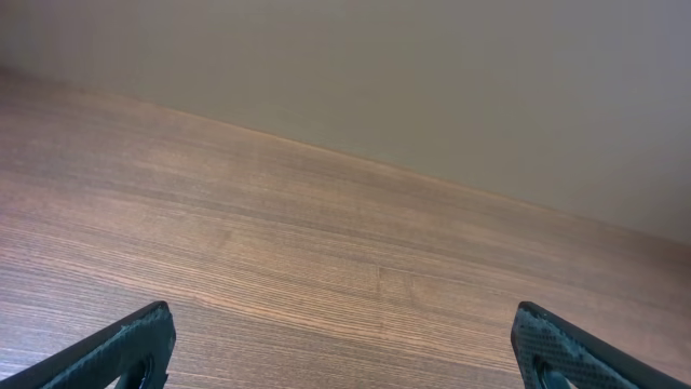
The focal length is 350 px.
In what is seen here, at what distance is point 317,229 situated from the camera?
411mm

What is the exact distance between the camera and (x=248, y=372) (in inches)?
9.73

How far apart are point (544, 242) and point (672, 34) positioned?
0.350 meters

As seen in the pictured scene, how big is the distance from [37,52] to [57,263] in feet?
1.512

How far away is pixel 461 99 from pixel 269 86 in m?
0.310

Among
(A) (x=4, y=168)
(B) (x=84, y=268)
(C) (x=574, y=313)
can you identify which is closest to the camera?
(B) (x=84, y=268)

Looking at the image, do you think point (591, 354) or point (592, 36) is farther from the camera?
point (592, 36)

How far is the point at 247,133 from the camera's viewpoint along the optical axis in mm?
581

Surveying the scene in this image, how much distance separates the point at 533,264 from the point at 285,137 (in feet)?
1.414

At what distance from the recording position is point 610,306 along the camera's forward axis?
0.444 m

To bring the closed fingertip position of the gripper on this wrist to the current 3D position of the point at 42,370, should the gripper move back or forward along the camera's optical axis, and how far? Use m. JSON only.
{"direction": "back", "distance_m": 0.035}

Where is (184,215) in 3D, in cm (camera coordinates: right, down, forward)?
(-17.2, 2.1, 36.8)

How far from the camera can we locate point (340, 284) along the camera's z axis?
0.346m

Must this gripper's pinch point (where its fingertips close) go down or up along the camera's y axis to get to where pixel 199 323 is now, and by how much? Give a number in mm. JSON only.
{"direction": "down", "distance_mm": 65}

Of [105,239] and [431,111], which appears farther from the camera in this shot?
[431,111]

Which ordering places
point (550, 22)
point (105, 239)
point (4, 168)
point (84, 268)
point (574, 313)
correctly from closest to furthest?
point (84, 268) < point (105, 239) < point (4, 168) < point (574, 313) < point (550, 22)

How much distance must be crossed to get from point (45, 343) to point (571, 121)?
702 millimetres

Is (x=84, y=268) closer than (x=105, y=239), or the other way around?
(x=84, y=268)

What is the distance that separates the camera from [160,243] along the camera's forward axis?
1.072 feet

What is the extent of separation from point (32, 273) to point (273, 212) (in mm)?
219

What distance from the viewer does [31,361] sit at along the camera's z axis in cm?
21.6

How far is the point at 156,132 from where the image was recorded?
502mm

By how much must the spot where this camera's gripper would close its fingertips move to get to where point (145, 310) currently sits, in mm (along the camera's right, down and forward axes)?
(-48, -5, -10)

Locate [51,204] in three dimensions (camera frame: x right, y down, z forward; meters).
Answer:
(-0.282, 0.009, 0.330)

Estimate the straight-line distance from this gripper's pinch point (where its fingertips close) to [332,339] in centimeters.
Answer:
21.3

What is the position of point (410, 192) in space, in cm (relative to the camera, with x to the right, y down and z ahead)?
(10.1, -0.4, 55.7)

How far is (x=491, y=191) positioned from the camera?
0.650 m
